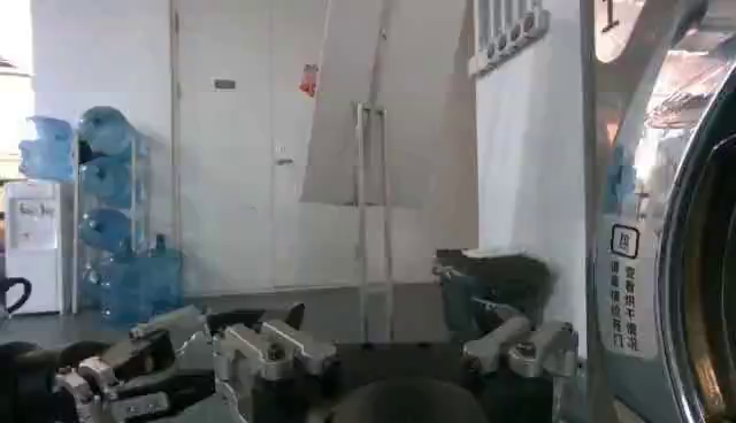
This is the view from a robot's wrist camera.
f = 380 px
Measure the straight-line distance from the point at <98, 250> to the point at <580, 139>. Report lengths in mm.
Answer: 2601 mm
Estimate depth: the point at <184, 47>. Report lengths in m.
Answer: 2.760 m
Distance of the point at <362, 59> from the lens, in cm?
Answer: 135.2 cm
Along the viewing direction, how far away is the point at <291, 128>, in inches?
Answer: 116.2 in
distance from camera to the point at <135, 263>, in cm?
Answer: 226.2 cm
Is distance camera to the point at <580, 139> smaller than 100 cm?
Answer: Nope
